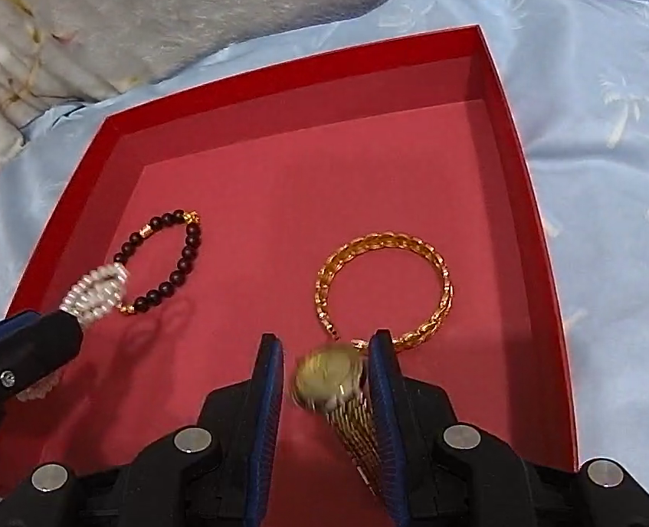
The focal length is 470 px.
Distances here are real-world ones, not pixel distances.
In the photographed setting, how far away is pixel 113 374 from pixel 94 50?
0.344m

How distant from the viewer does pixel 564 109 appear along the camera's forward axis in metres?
0.219

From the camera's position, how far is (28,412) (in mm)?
208

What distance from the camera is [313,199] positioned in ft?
0.812

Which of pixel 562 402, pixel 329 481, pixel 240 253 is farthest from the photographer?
pixel 240 253

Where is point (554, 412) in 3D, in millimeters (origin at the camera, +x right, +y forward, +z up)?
(69, 127, -46)

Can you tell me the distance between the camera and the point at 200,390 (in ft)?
0.668

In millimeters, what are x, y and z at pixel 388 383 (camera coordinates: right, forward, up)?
(13, 96, -25)

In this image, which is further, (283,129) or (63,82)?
(63,82)

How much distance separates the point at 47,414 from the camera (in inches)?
8.59

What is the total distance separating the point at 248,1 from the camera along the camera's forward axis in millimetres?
345

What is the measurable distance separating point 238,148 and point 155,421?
173 millimetres

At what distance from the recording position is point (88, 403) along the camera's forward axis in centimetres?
21.6

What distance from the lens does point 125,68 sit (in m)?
0.419

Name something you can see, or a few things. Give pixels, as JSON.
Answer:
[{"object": "gold chain bangle", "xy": [385, 281]}, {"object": "shallow red tray", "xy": [536, 255]}, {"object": "dark bead bracelet", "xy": [168, 262]}, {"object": "gold watch", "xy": [342, 392]}]

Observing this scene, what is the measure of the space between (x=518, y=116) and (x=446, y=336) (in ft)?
0.436

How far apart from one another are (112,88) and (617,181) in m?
0.469

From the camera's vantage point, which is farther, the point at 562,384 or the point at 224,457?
the point at 562,384
